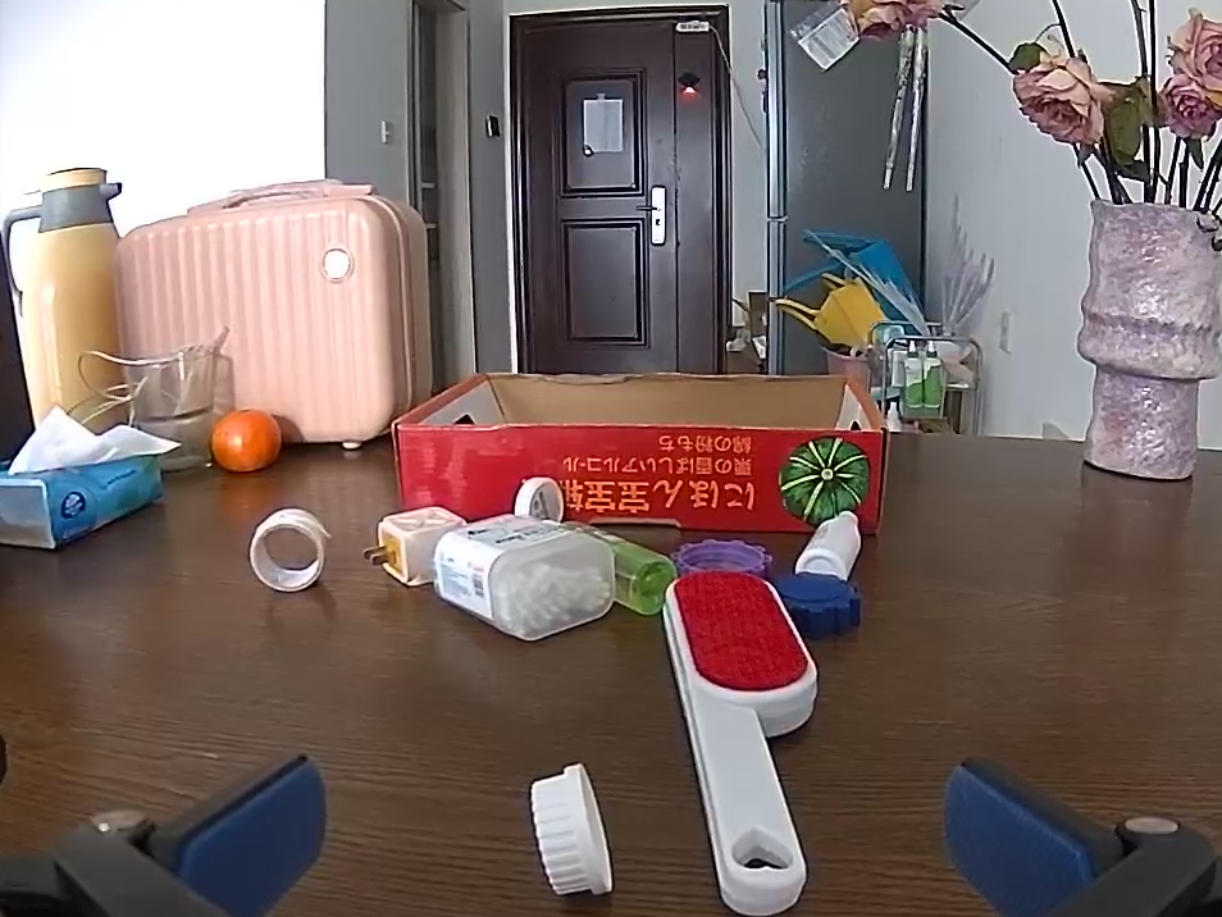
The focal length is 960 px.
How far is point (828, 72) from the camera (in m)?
3.018
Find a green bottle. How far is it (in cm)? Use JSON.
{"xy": [646, 576], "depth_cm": 49.9}
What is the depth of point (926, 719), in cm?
39.4
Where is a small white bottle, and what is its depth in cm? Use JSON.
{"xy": [532, 576], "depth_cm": 46.9}
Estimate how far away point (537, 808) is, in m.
0.281
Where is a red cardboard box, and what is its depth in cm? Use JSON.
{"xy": [738, 455], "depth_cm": 61.2}
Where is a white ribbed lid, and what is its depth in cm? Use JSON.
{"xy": [560, 802], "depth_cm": 28.1}
